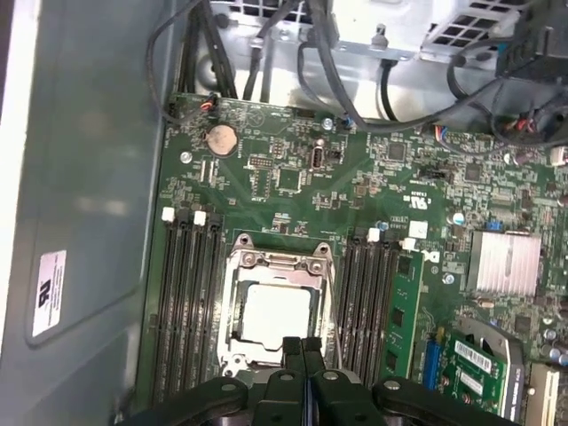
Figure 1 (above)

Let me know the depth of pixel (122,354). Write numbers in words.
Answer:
twenty-two centimetres
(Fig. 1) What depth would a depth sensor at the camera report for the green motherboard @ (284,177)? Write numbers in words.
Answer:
twenty-five centimetres
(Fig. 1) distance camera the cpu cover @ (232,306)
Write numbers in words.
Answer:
twenty-four centimetres
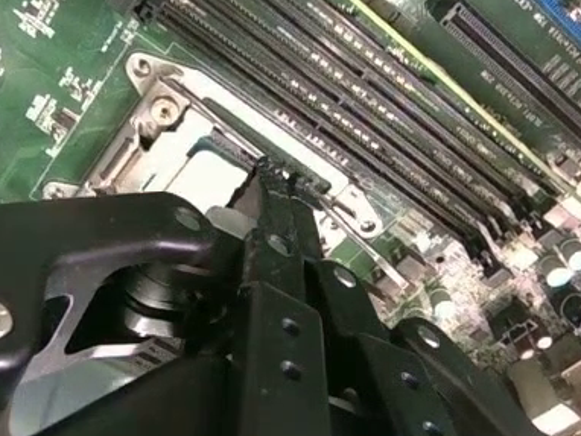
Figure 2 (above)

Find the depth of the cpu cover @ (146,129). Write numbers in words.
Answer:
nineteen centimetres
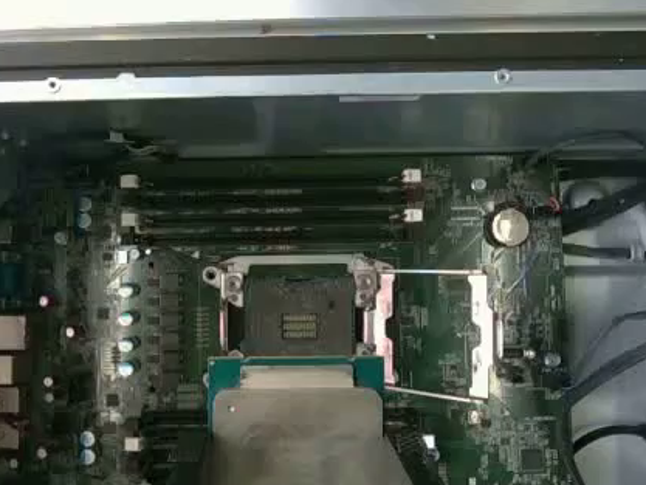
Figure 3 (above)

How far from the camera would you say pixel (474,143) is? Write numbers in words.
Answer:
thirty-two centimetres
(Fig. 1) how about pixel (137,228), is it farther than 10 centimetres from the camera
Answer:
yes
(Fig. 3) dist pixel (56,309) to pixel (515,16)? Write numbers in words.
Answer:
twenty-six centimetres
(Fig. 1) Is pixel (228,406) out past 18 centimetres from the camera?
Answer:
no
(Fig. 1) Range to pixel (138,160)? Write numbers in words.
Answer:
twenty-one centimetres
